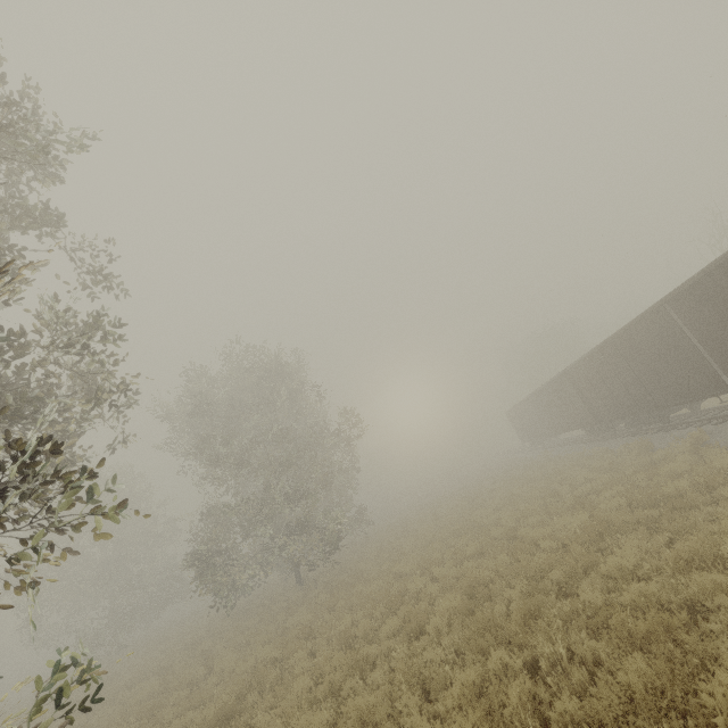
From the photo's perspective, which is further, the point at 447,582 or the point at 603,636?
the point at 447,582

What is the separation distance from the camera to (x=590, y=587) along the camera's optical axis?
21.9 feet

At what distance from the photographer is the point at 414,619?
869 centimetres

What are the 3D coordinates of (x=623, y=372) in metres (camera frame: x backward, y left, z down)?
(-16.86, -12.04, 0.40)

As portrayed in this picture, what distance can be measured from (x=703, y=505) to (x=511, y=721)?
24.2ft

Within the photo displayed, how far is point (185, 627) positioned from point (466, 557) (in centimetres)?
2500

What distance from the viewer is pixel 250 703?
912 centimetres

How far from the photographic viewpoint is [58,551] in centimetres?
3284

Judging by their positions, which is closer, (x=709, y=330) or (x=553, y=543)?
(x=553, y=543)

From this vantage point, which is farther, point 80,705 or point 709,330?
point 709,330

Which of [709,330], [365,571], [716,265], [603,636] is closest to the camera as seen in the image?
[603,636]

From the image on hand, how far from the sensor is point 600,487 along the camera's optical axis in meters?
13.3

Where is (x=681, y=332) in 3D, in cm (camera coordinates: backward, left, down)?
(-1271, -1110, -109)

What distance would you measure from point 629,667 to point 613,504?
26.0ft

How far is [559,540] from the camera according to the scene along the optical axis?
35.2 ft

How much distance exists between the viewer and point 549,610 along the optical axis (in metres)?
7.02

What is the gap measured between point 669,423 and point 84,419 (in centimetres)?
2248

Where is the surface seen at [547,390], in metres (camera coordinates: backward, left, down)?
(-26.19, -13.22, 1.92)

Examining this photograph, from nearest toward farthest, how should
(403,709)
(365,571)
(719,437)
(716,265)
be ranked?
(403,709) < (716,265) < (719,437) < (365,571)

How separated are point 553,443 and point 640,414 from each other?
1981 cm
